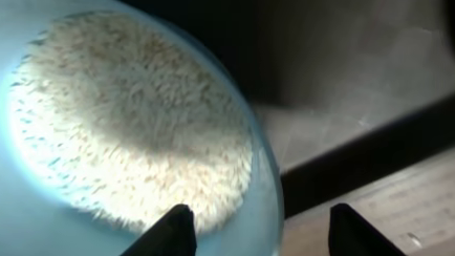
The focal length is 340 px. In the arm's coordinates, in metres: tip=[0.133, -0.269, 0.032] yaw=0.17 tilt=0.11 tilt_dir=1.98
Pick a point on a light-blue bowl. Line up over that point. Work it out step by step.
Light-blue bowl: pixel (6, 240)
Spot straight below the gripper: (257, 166)
Error right in the picture: about -0.086 m
Error up in the picture: about -0.023 m
Picture right, in the arm's axes = (cos(yaw), sin(yaw)) = (cos(0.17), sin(0.17)) = (0.986, 0.169)
Picture up, in the arm's axes = (-sin(yaw), cos(yaw)) = (-0.169, 0.986)
Move = error right * picture right + error up * picture up = -0.086 * (0.986, 0.169) + (-0.023) * (-0.169, 0.986) = (-0.081, -0.037) m
New position = tip + move = (0.133, -0.269) + (-0.081, -0.037) = (0.052, -0.306) m
Distance to move = sqrt((-0.081)^2 + (-0.037)^2) = 0.089 m
Lined up already (within 0.02 m)? 0.089 >= 0.02, so no
